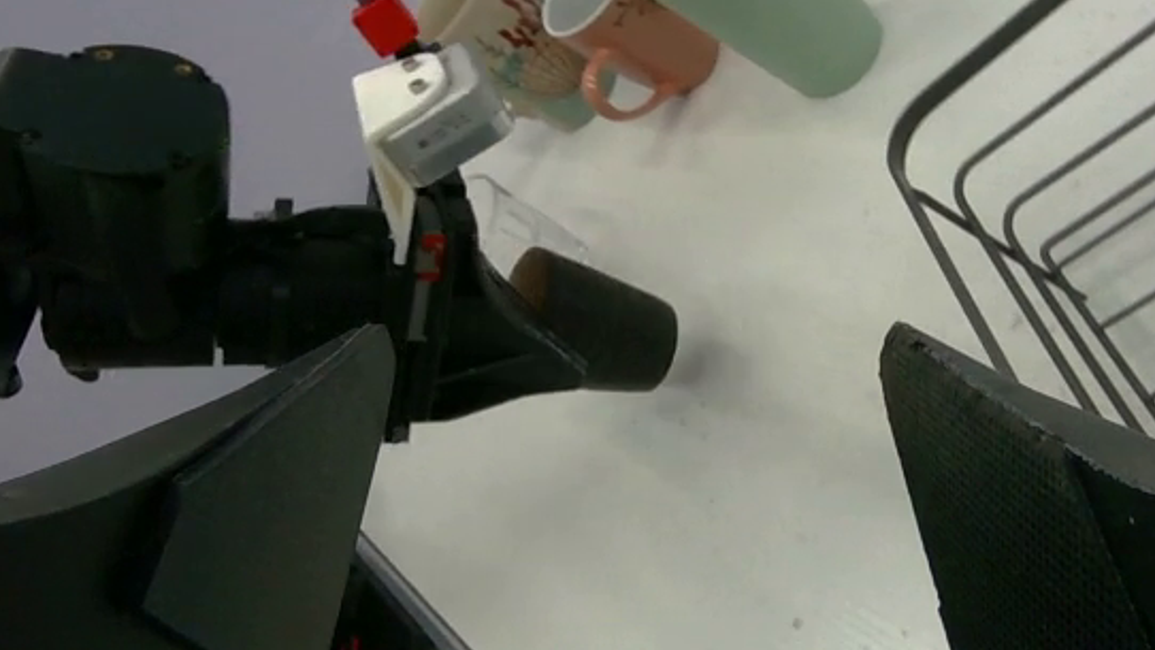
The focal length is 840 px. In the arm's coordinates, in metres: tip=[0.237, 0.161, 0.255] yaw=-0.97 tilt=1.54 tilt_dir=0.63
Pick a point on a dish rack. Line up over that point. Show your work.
Dish rack: at (1102, 192)
Spot straight below the gripper: (1118, 580)
Error right in the picture ≈ 0.044 m
Error up in the picture ≈ 0.146 m
Picture right, in the arm's axes = (cos(yaw), sin(yaw)) = (cos(-0.97), sin(-0.97)) = (0.565, -0.825)
Picture up, in the arm's axes = (-sin(yaw), cos(yaw)) = (0.825, 0.565)
Move = error right · picture right + error up · picture up = 0.044 · (0.565, -0.825) + 0.146 · (0.825, 0.565) = (0.145, 0.046) m
Goal = tip + move = (0.237, 0.161) + (0.145, 0.046) = (0.382, 0.207) m
Distance to move = √(0.145² + 0.046²) = 0.152 m
Lined up before moving (within 0.02 m)? 0.152 ≥ 0.02, so no
